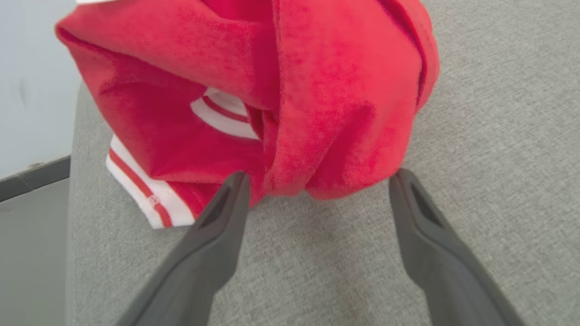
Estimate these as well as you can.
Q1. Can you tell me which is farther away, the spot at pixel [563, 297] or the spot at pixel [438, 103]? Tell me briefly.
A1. The spot at pixel [438, 103], by depth.

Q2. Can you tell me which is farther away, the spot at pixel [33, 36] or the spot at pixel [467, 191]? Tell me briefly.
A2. The spot at pixel [33, 36], by depth.

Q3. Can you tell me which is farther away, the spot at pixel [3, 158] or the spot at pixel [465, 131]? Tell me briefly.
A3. The spot at pixel [3, 158], by depth.

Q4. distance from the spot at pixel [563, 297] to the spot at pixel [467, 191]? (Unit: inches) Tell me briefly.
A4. Around 2.2 inches.

